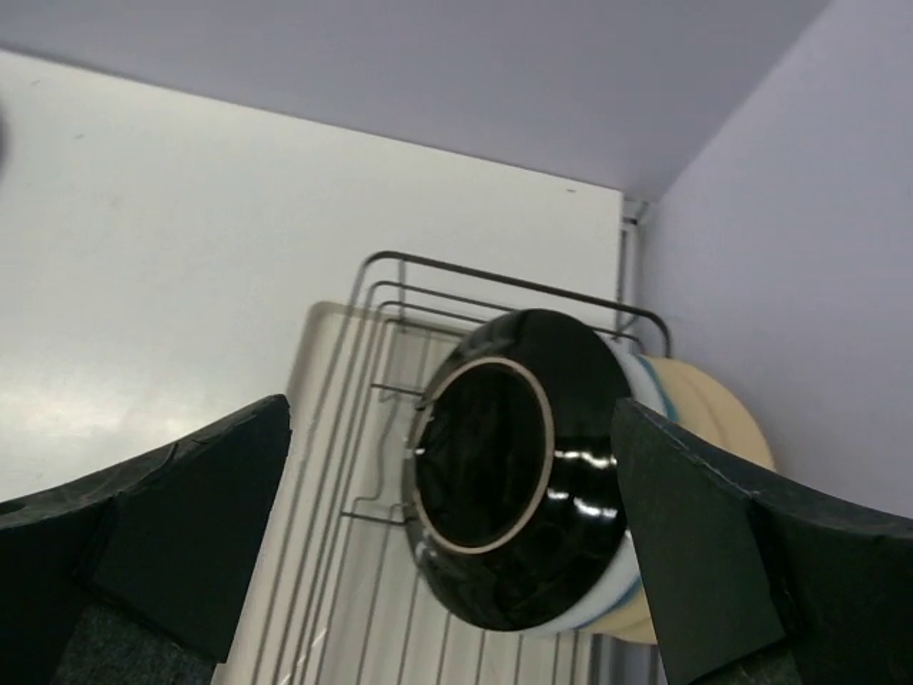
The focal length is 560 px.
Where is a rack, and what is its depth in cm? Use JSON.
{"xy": [350, 612], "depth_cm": 44.5}
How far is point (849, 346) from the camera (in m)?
0.336
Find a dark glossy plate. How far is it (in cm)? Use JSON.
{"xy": [515, 514], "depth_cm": 34.6}
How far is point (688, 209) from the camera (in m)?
0.581
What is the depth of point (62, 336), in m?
0.507
